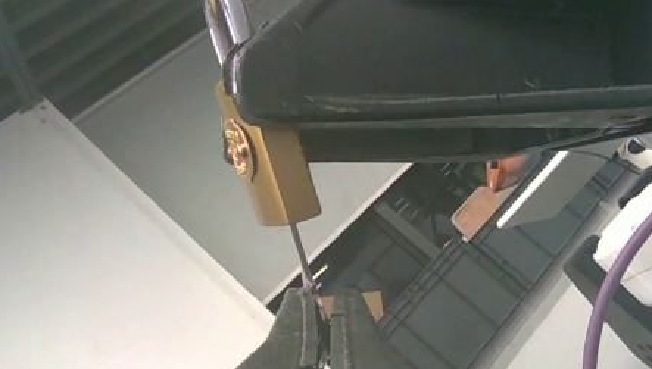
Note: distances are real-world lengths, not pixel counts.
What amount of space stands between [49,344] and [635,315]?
2.088 m

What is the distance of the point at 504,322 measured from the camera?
2.260m

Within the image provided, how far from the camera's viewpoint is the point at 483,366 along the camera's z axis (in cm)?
218.3

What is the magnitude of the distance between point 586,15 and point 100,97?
2.895m

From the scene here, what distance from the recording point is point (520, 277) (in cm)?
234.7

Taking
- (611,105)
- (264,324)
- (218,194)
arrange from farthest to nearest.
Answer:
(218,194) → (264,324) → (611,105)

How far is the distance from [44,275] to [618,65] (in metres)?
2.354

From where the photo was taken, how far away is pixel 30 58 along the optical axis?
7.846ft

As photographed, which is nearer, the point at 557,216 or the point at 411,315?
the point at 411,315

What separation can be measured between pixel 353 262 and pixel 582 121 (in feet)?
8.470

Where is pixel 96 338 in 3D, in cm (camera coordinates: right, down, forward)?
(-77.0, 52.1, 213.0)

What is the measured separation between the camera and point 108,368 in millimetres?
2088

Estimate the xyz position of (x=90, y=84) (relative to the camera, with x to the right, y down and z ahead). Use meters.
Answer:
(-0.984, -0.416, 2.709)

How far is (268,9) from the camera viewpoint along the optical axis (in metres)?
3.158

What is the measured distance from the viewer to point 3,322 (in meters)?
2.120

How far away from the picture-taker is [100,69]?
2.705m

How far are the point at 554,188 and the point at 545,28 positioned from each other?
837mm

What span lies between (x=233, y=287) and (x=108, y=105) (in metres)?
1.069

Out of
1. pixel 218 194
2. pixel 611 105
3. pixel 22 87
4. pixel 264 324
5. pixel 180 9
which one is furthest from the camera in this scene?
pixel 180 9

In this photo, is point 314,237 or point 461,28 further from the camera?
point 314,237

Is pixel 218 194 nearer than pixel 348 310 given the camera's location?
No

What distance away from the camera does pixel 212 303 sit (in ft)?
7.337

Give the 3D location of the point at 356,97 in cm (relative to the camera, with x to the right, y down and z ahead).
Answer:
(0.6, -1.5, 11.5)
